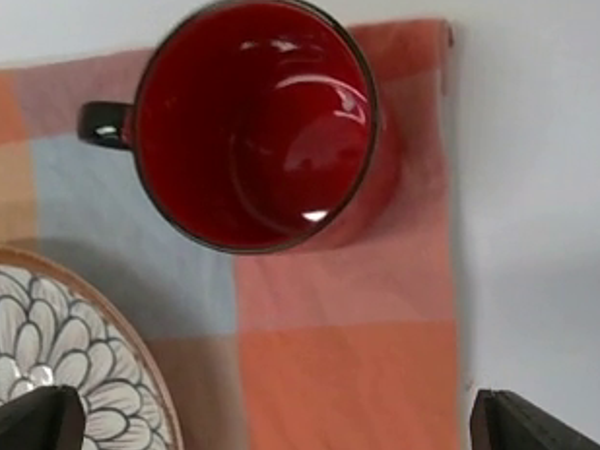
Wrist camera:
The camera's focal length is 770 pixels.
What's the camera's distance to the point at (113, 173)?
1: 37 centimetres 2: 76 centimetres 3: 108 centimetres 4: 53 centimetres
=> 1: 37 centimetres
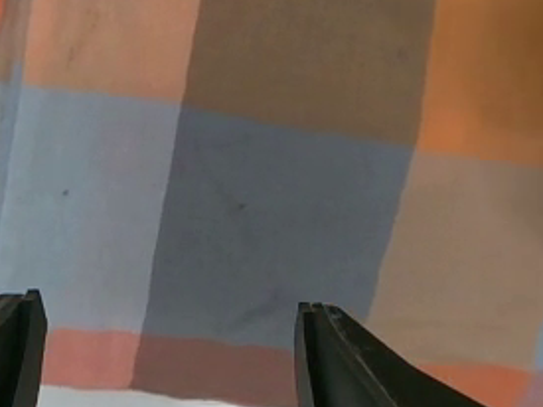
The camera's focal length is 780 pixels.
What's the camera's distance to the point at (455, 164)?
1: 62 centimetres 2: 37 centimetres
=> 2: 37 centimetres
